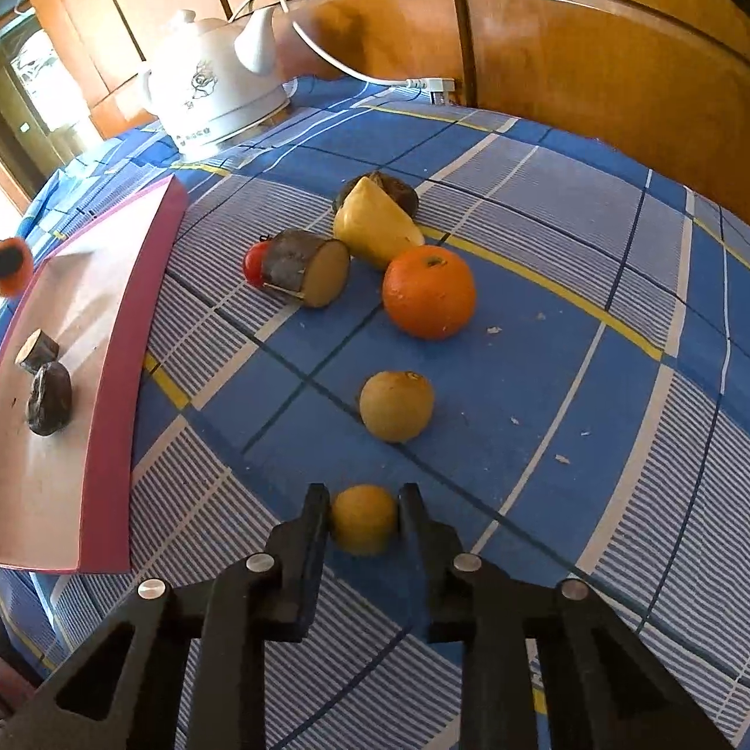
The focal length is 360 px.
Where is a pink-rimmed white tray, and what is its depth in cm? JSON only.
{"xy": [92, 289], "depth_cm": 22.7}
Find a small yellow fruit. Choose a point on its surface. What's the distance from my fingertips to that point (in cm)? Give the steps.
Where the fingertips would meet: pixel (365, 496), depth ≈ 12.9 cm
Small yellow fruit: pixel (397, 402), depth ≈ 12.1 cm
Ahead = object depth − fingertip depth = 12.1 − 12.9 = -0.8 cm
Right of the fingertips ≈ 1.1 cm
Down from the fingertips ≈ -3.5 cm
Straight-line distance = √(ahead² + right² + down²) = √((-0.8)² + 1.1² + (-3.5)²) = 3.8 cm
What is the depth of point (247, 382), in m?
0.16
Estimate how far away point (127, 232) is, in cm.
25.5
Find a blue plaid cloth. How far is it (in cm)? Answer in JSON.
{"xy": [631, 429], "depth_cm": 11.8}
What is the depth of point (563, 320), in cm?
14.5
